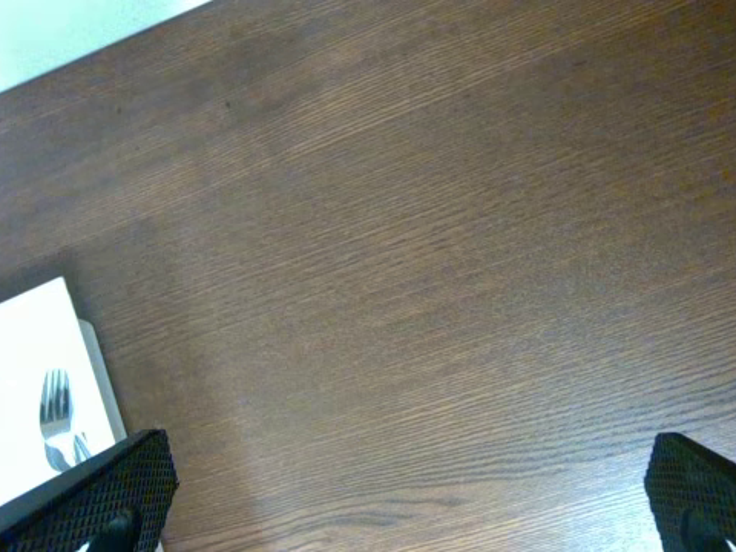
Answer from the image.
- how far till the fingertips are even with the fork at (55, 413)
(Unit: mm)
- 211 millimetres
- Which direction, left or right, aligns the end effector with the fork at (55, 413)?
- Left
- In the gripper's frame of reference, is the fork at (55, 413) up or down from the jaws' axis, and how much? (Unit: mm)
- Down 171 millimetres
